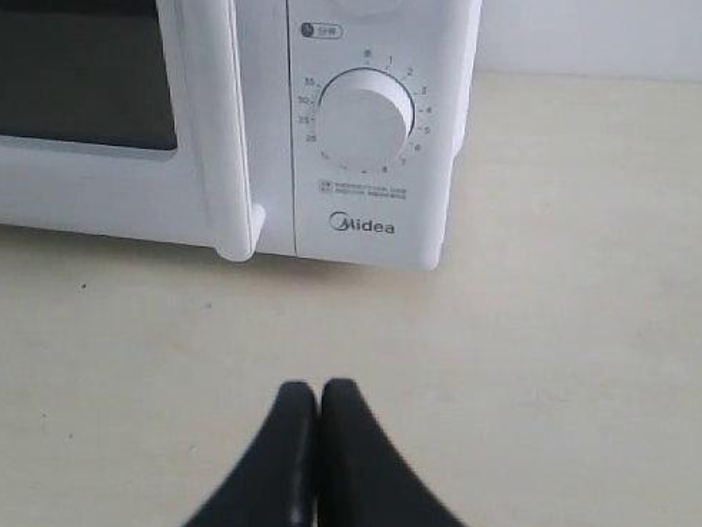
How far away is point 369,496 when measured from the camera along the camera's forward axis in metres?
0.082

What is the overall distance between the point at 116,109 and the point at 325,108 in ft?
0.344

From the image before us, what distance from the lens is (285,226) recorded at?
0.380 m

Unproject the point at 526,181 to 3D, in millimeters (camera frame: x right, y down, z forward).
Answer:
(124, -58, 502)

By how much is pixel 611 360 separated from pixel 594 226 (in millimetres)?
120

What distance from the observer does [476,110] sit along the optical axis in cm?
58.9

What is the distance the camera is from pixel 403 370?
0.358 m

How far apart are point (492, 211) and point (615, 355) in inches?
5.44

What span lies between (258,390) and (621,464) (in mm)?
167

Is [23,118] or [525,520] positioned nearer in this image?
[525,520]

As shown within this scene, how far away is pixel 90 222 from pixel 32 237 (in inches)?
3.42

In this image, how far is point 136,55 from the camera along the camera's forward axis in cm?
32.0

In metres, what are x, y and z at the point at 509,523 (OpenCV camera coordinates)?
(0.064, 0.105, 0.293)

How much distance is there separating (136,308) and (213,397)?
3.24 inches

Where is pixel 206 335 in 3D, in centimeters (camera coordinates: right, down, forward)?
(-7.7, 3.8, 37.4)

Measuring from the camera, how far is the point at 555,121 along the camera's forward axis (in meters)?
0.576

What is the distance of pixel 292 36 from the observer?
31.4 cm

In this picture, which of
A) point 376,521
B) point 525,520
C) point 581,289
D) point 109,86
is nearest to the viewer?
point 376,521

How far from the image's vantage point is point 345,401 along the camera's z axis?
10.8 cm

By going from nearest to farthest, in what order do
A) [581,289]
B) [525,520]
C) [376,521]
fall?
1. [376,521]
2. [525,520]
3. [581,289]

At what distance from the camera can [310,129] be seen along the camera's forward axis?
0.342 m

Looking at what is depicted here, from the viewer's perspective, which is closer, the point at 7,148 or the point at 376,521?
the point at 376,521

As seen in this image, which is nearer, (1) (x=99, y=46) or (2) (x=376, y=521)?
(2) (x=376, y=521)
